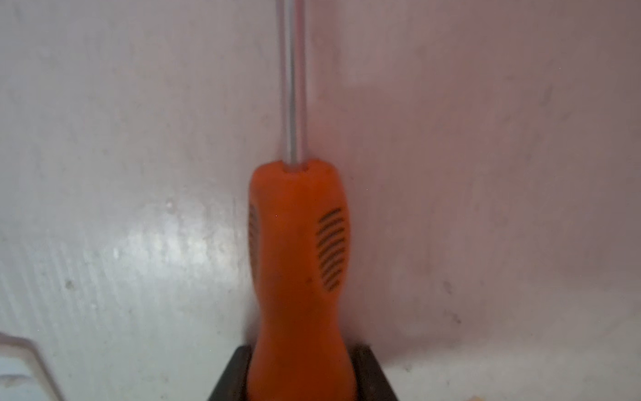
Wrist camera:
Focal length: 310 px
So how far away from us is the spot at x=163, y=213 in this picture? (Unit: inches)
3.1 inches
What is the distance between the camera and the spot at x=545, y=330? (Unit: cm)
9.1 centimeters
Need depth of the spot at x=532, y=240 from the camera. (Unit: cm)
7.9 centimeters
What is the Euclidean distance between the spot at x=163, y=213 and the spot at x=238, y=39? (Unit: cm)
4.5 centimeters
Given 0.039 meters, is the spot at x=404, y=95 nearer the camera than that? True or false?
False
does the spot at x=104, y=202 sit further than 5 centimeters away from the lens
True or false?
True
